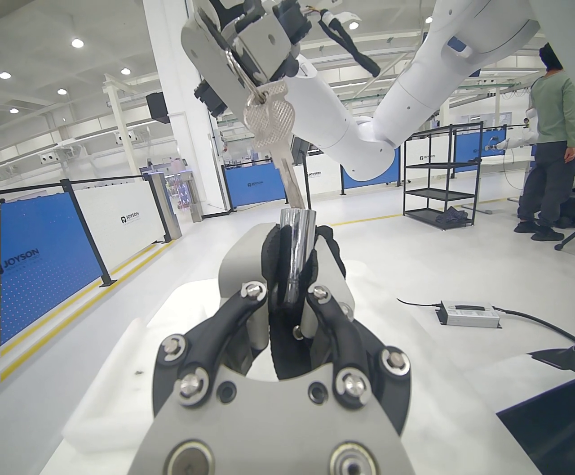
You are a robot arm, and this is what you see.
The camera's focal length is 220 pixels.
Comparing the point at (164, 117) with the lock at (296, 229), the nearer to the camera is the lock at (296, 229).
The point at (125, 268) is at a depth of 2.8 m.
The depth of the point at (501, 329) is 1.0 m.
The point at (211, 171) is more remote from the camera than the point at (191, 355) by 4.9 m.
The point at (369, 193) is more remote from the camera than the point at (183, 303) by 4.2 m.
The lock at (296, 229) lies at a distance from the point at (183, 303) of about 0.6 m.
